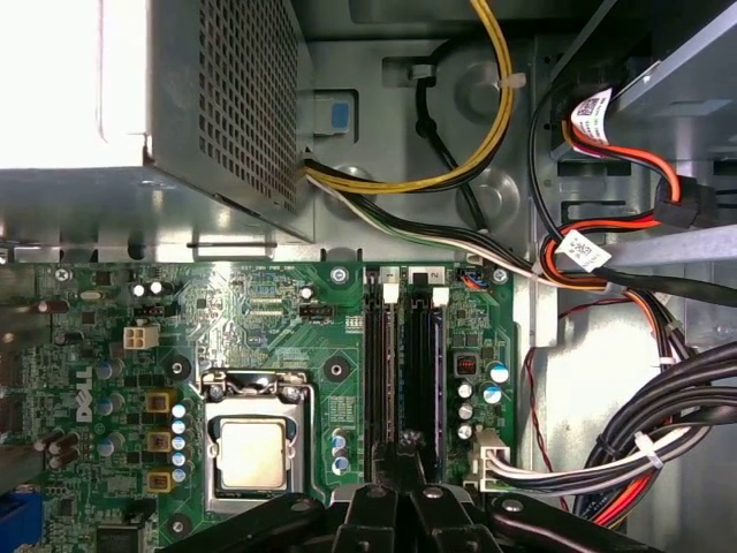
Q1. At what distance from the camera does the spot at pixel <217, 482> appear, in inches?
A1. 8.2 inches.

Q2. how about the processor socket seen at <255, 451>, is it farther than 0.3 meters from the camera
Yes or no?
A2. No.

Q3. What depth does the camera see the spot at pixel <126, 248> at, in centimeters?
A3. 22.3 centimeters.

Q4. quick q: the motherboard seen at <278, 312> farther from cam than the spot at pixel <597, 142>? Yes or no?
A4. Yes.

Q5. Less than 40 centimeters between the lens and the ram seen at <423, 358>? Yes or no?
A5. Yes.

